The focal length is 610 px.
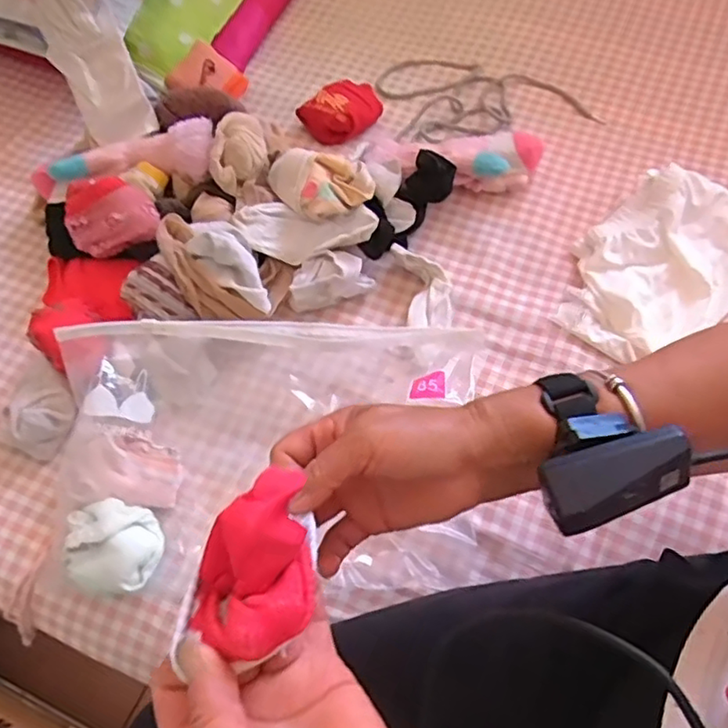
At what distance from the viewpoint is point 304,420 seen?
55.1 centimetres

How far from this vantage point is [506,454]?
12.84 inches

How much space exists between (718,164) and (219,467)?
74.8cm

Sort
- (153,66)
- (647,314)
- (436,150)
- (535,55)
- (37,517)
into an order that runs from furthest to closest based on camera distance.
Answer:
(535,55), (153,66), (436,150), (647,314), (37,517)

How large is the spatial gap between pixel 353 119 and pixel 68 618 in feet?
1.898

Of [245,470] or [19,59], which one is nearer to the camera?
[245,470]

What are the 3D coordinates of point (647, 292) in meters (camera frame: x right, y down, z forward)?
(0.277, -0.070, 0.596)

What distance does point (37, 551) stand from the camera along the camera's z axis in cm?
51.1

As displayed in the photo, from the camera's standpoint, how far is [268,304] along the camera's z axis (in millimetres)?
575

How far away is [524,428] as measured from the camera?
32.1 cm

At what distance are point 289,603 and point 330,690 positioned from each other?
56 mm

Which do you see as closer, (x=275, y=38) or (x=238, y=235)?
(x=238, y=235)

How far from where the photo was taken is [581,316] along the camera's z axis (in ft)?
1.923

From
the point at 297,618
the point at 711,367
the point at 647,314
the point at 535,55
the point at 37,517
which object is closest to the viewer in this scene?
the point at 297,618

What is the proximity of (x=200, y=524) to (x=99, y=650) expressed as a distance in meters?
0.126

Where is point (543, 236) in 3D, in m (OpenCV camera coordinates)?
(0.194, -0.138, 0.659)

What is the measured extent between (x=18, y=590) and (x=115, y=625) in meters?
0.090

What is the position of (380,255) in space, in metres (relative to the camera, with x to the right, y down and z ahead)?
(0.017, -0.111, 0.625)

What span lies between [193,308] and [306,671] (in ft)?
1.213

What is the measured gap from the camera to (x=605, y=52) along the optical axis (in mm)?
818

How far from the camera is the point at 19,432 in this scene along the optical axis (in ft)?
1.716

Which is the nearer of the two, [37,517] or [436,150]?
[37,517]

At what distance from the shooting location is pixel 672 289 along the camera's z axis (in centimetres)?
59.9
